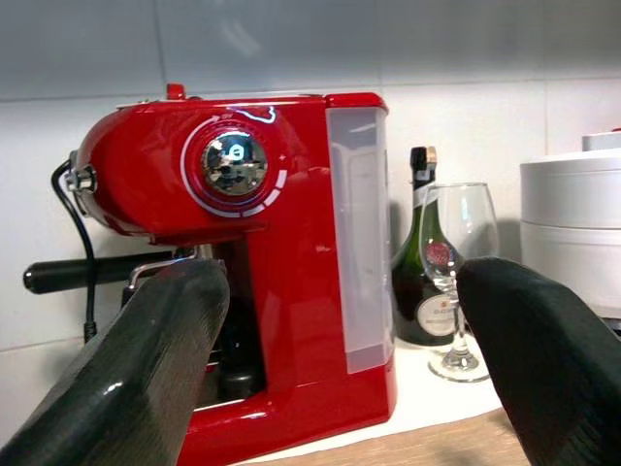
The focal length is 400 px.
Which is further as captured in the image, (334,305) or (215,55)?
(215,55)

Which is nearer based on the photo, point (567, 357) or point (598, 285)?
point (567, 357)

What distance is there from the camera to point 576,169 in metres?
0.389

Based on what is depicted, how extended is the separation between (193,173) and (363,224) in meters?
0.133

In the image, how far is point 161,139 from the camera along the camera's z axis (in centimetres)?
25.8

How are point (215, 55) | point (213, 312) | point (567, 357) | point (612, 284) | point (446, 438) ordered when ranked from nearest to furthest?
point (567, 357) < point (213, 312) < point (446, 438) < point (612, 284) < point (215, 55)

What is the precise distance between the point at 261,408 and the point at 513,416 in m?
0.256

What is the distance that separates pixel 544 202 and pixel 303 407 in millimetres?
331

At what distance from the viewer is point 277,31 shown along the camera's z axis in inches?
19.20

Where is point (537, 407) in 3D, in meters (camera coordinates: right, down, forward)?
(0.041, 0.032, 0.070)

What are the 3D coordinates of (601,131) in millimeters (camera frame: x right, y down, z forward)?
(479, -165, 639)

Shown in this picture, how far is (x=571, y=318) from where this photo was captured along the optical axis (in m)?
0.064

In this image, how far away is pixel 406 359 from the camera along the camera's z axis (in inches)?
17.22

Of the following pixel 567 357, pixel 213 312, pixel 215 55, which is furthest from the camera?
pixel 215 55

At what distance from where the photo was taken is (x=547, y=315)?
6.7cm

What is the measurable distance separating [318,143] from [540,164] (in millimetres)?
280

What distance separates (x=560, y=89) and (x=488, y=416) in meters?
0.531

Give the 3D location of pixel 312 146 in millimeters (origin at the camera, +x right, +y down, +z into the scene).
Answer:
(2, -62, 285)

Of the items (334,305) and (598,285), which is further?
(598,285)

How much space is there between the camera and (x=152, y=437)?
6.1 centimetres

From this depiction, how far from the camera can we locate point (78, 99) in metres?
0.441

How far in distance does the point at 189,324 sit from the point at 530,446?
6.9 cm

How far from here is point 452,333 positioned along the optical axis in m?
0.444
